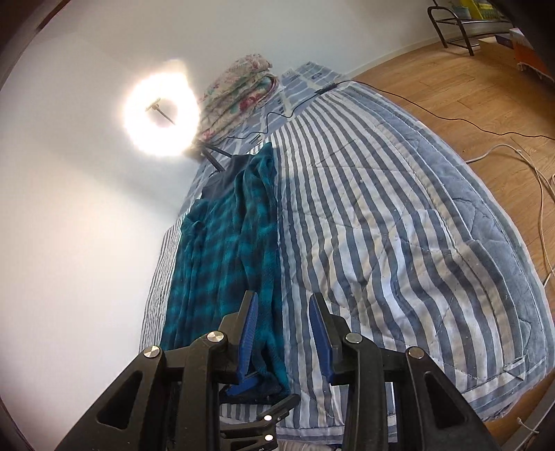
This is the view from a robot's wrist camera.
Query: More than 0.5 metres between the camera and pixel x=168, y=257? (yes/no)
Result: Yes
Query: More than 0.62 metres between the camera and pixel x=295, y=219? (yes/no)
Result: No
Query: More than 0.54 metres between the camera and pixel x=359, y=257? (yes/no)
Result: No
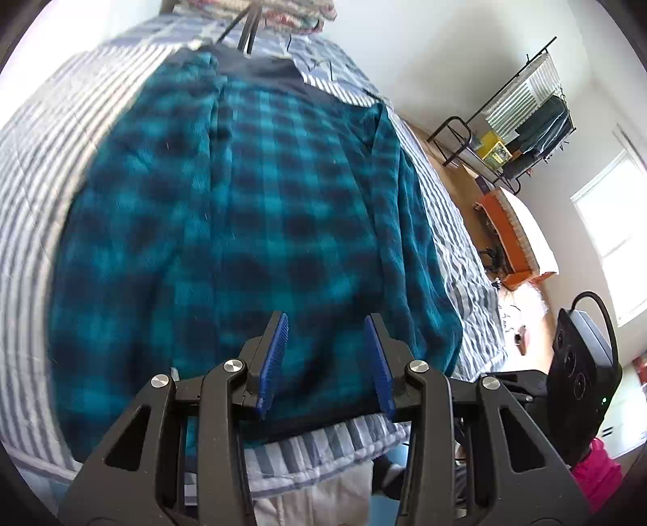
Query: More than 0.91 metres between the camera and pixel x=451, y=171? (yes/no)
Result: Yes
Query: More than 0.057 metres between the camera and pixel x=276, y=321? (yes/no)
Result: Yes
Query: More than 0.9 metres between the camera and pixel x=345, y=123? (yes/no)
Result: No
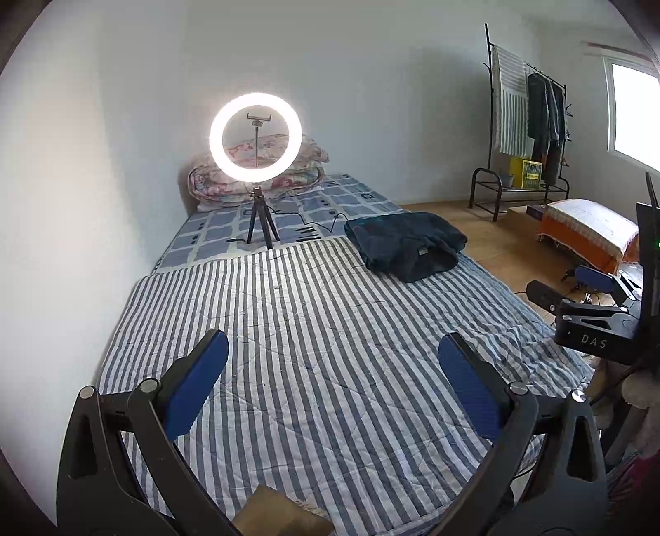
Query: More than 1.1 metres between the camera and pixel x=319, y=256? (yes/no)
Result: No
Query: More than 1 metre between the camera and pixel x=369, y=158? (yes/no)
Result: Yes
Query: More than 0.05 metres between the camera and pixel x=480, y=426? (yes/no)
Result: Yes
